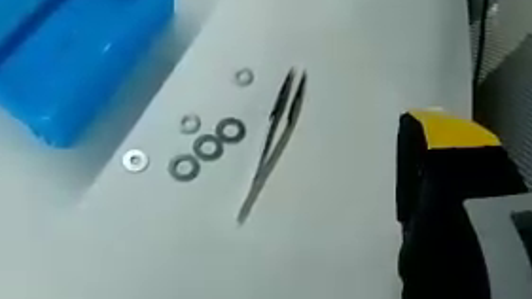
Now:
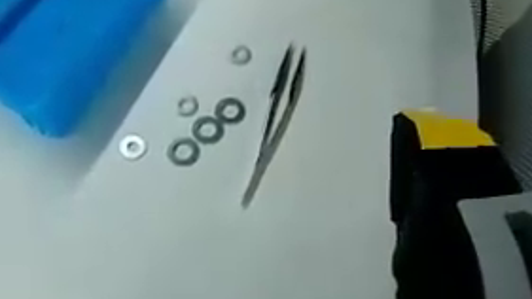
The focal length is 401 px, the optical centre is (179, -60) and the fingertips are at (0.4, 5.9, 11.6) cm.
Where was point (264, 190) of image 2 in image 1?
[260, 207]
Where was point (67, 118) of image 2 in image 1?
[72, 130]
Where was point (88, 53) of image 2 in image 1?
[96, 70]
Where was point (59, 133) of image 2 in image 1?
[64, 144]
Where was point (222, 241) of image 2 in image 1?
[219, 253]
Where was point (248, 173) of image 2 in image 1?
[246, 189]
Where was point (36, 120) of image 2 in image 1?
[43, 131]
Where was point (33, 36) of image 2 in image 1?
[42, 50]
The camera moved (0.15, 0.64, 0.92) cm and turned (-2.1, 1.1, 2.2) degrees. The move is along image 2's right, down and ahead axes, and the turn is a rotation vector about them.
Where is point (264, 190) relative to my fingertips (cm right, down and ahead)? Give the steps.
Same point in image 1: (260, 207)
Lens distortion: too large to triangulate
Estimated depth ≈ 19.5 cm
Right of the camera ≈ 4.9 cm
Down from the camera ≈ 14.5 cm
Offset = (right, down, depth) - fingertips = (4.9, 14.5, 19.5) - (0.4, 5.9, 11.6) = (4.5, 8.6, 7.9) cm
Would closing now pinch that exact spot? no
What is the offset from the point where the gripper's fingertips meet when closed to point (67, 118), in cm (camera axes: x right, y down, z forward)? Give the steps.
Same point in image 1: (72, 130)
Lens distortion: too large to triangulate
Estimated depth ≈ 22.4 cm
Right of the camera ≈ -7.0 cm
Down from the camera ≈ 11.0 cm
Offset = (right, down, depth) - fingertips = (-7.0, 11.0, 22.4) - (0.4, 5.9, 11.6) = (-7.4, 5.1, 10.8) cm
Would closing now pinch that exact spot? no
